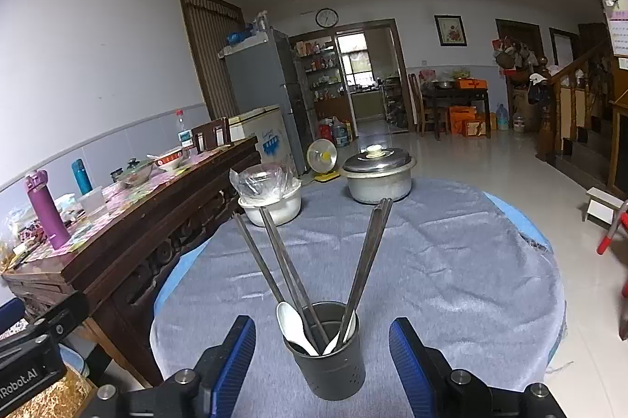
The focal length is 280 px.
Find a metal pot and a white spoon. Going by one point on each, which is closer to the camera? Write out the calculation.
Metal pot: pixel (377, 174), depth ≈ 68.6 cm
White spoon: pixel (290, 321), depth ≈ 29.4 cm
Comparison: 29.4 < 68.6
Answer: white spoon
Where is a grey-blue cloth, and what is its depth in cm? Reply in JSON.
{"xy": [482, 296], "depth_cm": 39.1}
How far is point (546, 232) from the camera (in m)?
1.38
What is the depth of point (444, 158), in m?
2.88
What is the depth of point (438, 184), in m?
0.79
